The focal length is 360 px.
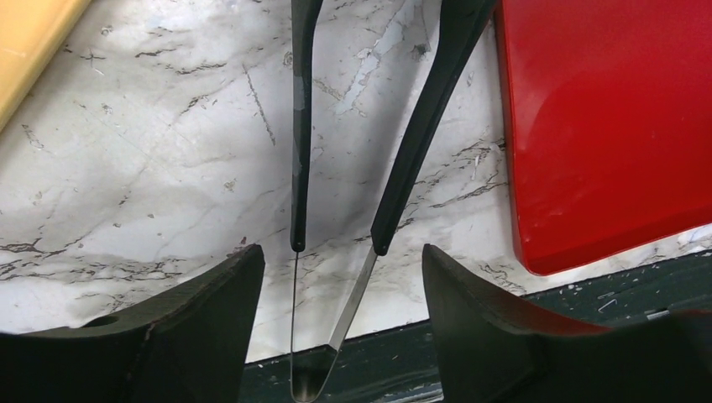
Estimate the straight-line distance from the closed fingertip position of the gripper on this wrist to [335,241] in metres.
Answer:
0.03

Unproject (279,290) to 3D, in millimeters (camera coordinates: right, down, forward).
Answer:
(-41, 43, 185)

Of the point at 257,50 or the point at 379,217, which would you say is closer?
the point at 257,50

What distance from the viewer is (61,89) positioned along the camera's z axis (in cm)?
12.7

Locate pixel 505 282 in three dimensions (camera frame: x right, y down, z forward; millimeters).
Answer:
(84, 44, 210)

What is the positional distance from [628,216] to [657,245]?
0.04 meters

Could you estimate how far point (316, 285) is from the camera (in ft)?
0.61

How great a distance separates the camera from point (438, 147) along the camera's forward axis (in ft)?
0.53

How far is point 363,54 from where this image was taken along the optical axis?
13.8 centimetres

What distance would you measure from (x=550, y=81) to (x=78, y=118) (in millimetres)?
186

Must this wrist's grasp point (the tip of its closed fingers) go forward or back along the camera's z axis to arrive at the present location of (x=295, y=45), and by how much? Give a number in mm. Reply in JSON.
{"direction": "back", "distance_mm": 18}

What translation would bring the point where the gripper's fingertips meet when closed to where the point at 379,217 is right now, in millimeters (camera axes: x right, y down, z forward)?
(16, -14, 10)

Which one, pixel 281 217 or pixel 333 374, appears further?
pixel 333 374

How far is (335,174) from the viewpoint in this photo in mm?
160

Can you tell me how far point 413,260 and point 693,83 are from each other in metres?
0.15

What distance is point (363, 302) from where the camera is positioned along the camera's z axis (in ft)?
0.65

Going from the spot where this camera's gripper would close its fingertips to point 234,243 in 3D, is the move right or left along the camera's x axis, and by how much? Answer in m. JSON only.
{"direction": "left", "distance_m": 0.050}

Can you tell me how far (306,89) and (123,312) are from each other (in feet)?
0.31

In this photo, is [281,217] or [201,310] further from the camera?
[281,217]

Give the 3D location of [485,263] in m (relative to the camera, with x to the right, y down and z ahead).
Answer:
(0.070, 0.032, 0.200)

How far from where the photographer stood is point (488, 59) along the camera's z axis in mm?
147

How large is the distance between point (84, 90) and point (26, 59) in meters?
0.02

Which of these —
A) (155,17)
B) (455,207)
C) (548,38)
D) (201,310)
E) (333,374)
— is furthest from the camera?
(333,374)

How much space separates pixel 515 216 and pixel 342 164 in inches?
3.56

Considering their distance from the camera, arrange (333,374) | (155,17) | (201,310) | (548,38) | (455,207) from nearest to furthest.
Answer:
(201,310) → (155,17) → (548,38) → (455,207) → (333,374)

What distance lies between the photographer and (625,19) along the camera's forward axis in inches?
5.75

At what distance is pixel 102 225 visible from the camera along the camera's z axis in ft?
0.50
